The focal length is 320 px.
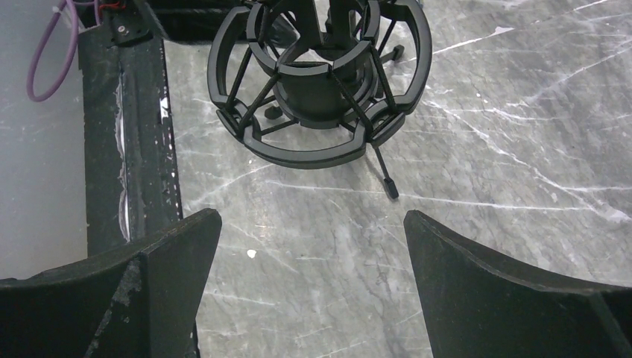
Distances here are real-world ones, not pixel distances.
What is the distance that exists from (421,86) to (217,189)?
0.300 m

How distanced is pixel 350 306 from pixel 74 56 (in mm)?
509

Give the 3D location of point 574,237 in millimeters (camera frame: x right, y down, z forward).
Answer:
(243, 57, 307)

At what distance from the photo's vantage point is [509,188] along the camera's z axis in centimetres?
32.8

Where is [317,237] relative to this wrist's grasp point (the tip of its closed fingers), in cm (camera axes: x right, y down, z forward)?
(0.1, 4.5, 19.3)

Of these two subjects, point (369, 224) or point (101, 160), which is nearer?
point (369, 224)

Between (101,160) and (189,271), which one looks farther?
(101,160)

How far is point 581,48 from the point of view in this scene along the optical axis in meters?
0.359

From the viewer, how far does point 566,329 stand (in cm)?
5.3

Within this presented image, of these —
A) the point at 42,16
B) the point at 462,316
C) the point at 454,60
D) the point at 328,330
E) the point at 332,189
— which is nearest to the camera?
the point at 462,316

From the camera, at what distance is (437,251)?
107mm

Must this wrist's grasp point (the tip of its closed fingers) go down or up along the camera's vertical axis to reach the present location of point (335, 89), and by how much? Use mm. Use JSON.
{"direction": "up", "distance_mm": 53}

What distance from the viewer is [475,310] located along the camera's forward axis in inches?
3.19

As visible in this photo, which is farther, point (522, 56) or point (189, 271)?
point (522, 56)

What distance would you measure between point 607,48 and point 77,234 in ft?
2.109

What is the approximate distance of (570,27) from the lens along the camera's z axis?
0.368m

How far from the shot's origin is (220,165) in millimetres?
383

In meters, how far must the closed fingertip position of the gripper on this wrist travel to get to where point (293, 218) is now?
0.206

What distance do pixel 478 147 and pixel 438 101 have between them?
0.068m

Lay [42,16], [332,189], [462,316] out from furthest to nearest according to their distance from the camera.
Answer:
[42,16]
[332,189]
[462,316]

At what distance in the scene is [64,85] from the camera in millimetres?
449

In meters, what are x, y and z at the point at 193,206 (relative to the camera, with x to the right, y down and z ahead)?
(-0.149, 0.033, 0.373)

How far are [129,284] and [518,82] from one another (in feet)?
1.339

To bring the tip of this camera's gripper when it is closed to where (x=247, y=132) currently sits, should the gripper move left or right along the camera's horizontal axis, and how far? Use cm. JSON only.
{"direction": "left", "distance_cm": 2.5}

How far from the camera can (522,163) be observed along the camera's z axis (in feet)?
1.093

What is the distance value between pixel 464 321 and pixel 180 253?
0.299 ft

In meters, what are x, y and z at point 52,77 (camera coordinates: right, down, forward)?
(-0.384, -0.142, 0.456)
